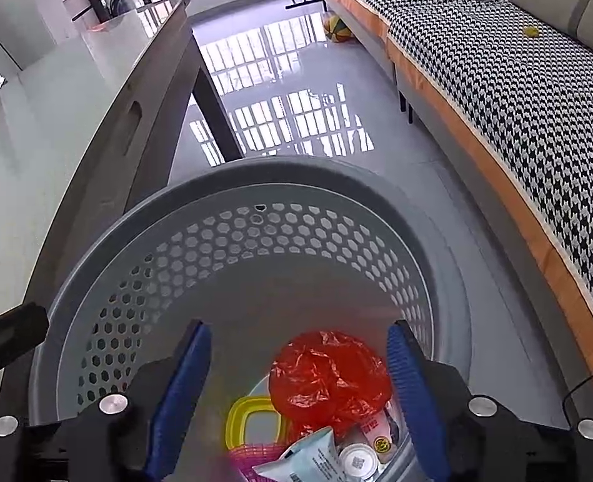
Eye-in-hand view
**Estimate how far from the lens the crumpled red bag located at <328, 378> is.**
About 0.320 m

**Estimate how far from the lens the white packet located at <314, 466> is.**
About 0.275 m

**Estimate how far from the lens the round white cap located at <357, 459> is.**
About 0.332 m

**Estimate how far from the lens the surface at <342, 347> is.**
About 0.336 m

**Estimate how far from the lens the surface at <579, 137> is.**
About 0.535 m

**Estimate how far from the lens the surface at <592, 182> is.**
About 0.468 m

